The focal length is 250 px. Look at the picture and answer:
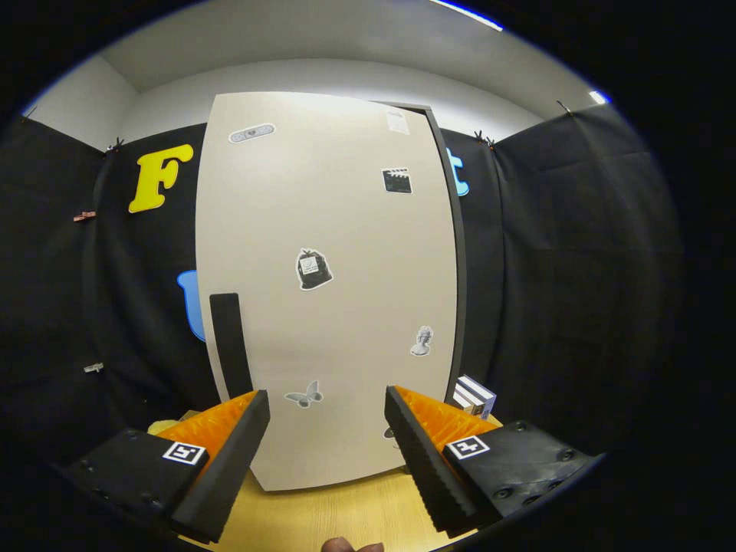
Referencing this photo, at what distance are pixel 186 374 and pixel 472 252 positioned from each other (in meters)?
1.220

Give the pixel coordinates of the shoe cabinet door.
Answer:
[326, 291]

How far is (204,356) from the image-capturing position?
2.116 feet

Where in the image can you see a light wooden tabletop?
(326, 517)

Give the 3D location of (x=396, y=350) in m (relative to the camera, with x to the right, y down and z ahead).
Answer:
(0.041, 0.114, 0.324)

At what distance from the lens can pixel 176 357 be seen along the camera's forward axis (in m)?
0.613

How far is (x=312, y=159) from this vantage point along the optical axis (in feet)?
0.896

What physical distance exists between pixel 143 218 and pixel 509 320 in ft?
5.116

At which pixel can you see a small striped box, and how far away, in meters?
[474, 395], 0.518 meters

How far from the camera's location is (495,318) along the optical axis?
1027 millimetres

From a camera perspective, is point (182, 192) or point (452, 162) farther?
point (452, 162)

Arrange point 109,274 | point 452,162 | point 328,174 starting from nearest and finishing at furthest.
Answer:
1. point 328,174
2. point 109,274
3. point 452,162

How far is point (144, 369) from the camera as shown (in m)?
0.566

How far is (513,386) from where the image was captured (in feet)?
2.968

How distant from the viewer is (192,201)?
672 mm

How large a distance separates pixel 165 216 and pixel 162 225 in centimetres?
4.0

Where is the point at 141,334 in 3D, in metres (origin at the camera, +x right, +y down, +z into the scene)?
(-0.755, 0.226, 0.570)

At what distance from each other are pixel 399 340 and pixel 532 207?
0.992 m

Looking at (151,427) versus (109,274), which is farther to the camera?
(109,274)

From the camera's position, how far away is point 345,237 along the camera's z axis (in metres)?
0.292
